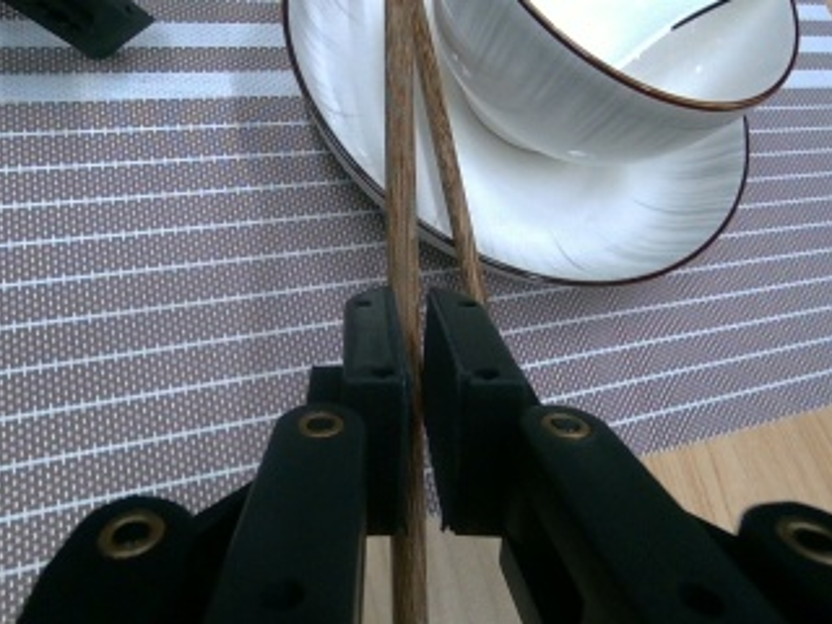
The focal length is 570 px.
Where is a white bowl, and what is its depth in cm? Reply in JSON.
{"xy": [596, 84], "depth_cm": 14.6}
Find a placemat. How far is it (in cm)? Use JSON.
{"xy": [144, 230], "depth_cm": 17.7}
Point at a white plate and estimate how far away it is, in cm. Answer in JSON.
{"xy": [578, 224], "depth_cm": 21.0}
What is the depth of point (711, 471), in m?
0.198
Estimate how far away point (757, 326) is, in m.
0.226
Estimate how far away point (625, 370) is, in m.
0.203
